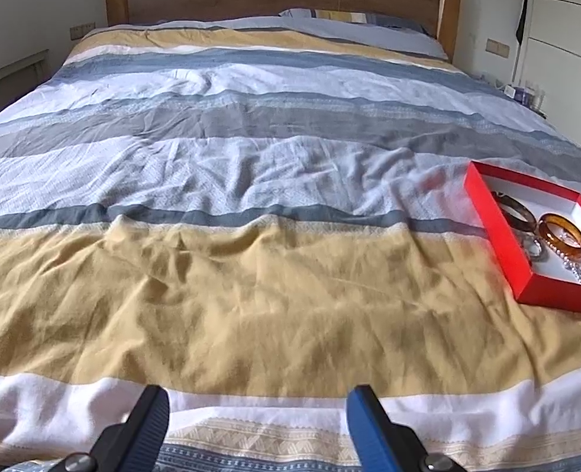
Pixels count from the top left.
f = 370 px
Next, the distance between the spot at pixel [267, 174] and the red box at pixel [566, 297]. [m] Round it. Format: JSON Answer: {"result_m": 0.34}
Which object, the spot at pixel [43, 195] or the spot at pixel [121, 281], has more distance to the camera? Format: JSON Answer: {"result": "spot at pixel [43, 195]"}
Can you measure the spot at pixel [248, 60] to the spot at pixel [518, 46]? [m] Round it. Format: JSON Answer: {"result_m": 1.83}
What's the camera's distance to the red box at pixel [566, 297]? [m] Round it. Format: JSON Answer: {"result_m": 0.27}
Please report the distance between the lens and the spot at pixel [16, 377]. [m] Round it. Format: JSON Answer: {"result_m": 0.18}
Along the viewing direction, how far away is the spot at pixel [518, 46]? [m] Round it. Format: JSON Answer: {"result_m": 1.73}
